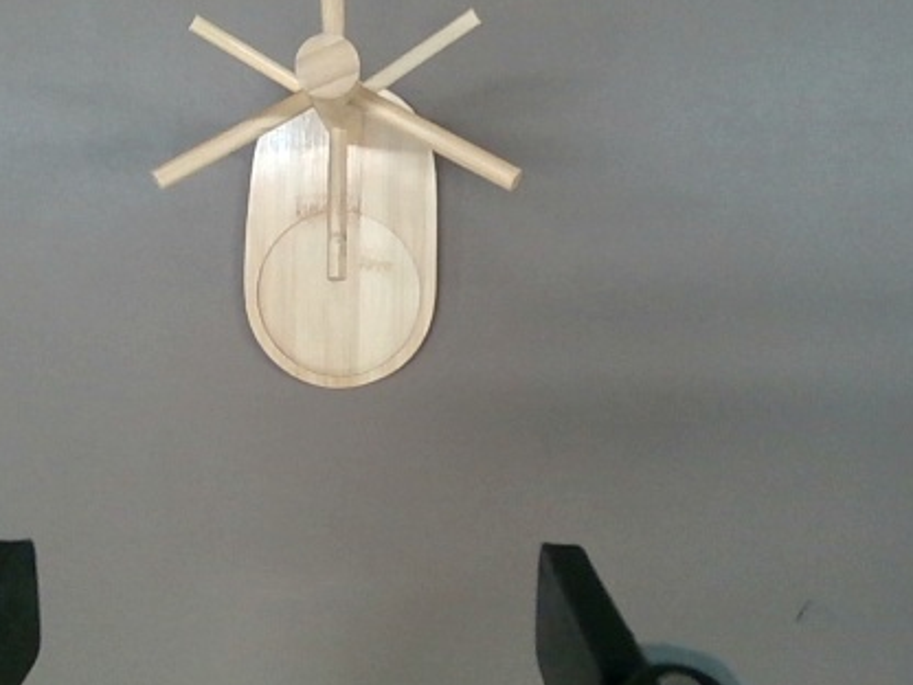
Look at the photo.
From the current fingertip position, the rack at (341, 251) is reached by moving 1.0cm to the right, 4.0cm up and 43.1cm forward.
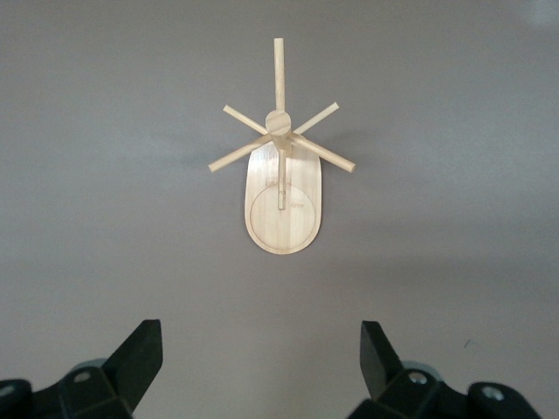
From the current fingertip position, the rack at (282, 188) is reached by moving 1.0cm to the right, 6.9cm up and 41.5cm forward.
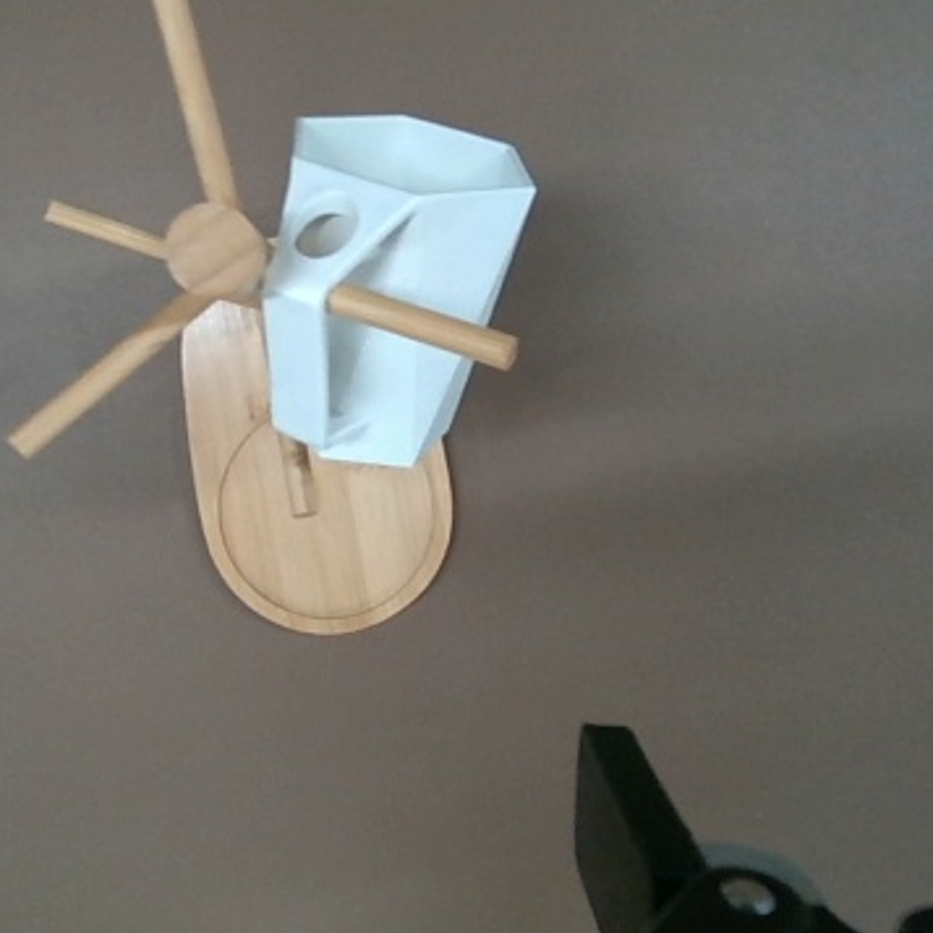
From the current fingertip position, the white faceted cup is reached by moving 3.4cm to the right, 9.1cm up and 14.8cm forward.
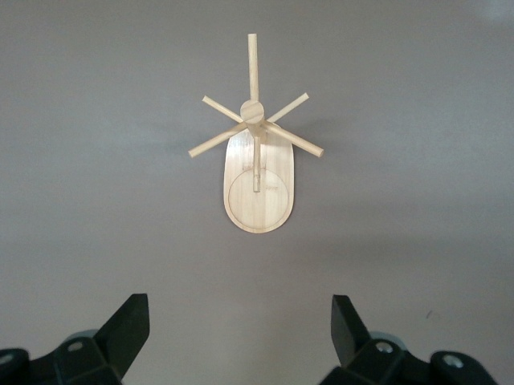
From the current fingertip position, the rack at (259, 188) is reached by moving 0.8cm to the right, 3.7cm up and 44.7cm forward.
